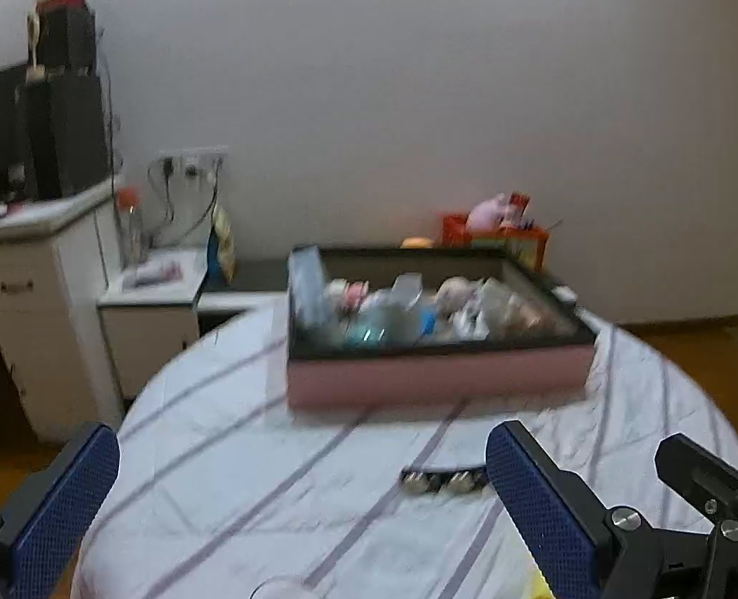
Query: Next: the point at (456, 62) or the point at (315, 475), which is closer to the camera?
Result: the point at (315, 475)
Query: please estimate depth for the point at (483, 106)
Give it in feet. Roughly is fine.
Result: about 5 feet
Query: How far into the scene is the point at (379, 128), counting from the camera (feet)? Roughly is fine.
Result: about 5 feet
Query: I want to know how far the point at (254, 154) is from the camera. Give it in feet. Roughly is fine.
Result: about 4 feet
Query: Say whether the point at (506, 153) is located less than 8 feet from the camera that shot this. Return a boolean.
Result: true
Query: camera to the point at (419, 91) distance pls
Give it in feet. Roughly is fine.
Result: about 4 feet
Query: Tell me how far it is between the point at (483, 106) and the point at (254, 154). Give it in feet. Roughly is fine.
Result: about 3 feet
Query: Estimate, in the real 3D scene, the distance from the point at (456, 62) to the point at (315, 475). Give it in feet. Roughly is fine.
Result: about 5 feet
